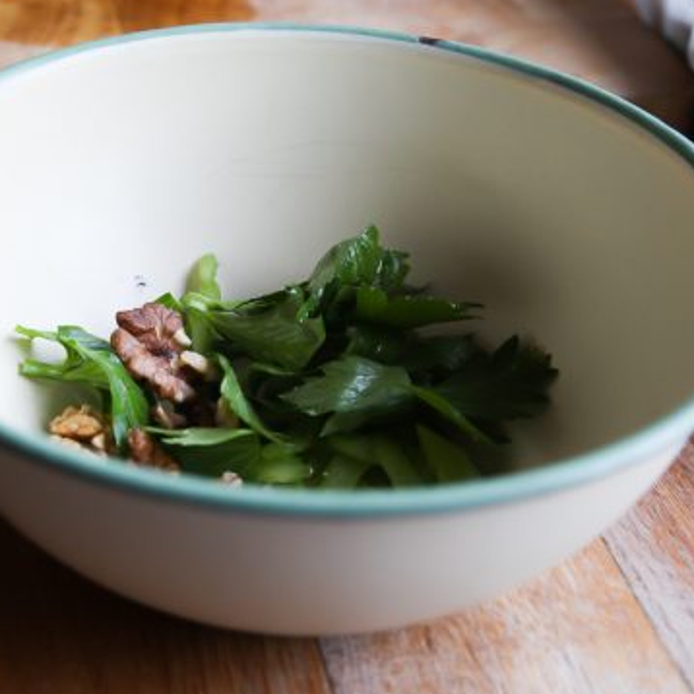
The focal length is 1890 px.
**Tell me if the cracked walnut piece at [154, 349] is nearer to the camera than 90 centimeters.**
yes

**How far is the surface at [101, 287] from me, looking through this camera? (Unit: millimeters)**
Roughly 525 millimeters from the viewpoint.

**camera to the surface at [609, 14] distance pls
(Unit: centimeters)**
Roughly 65.9 centimeters.

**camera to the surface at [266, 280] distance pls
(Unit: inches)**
It's about 21.3 inches away.

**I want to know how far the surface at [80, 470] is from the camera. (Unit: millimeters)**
Approximately 383 millimeters.

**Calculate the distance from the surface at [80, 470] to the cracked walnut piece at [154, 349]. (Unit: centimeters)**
The distance is about 12.0 centimeters.

